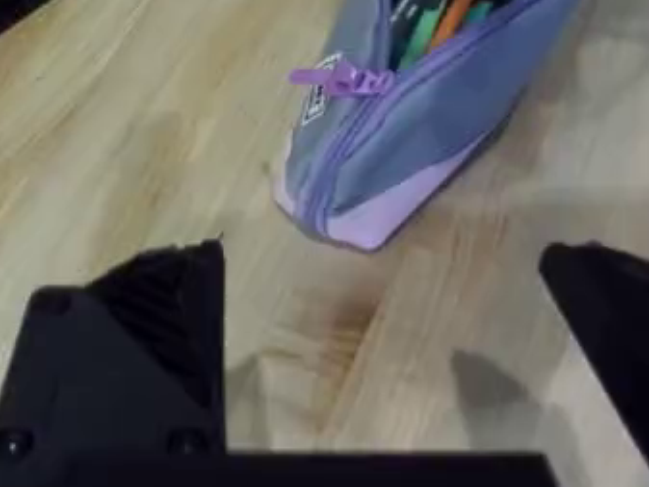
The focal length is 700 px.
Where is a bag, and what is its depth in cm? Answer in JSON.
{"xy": [463, 68], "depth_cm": 32.8}
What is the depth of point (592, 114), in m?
0.40
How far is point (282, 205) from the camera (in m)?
0.41
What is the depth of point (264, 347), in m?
0.38
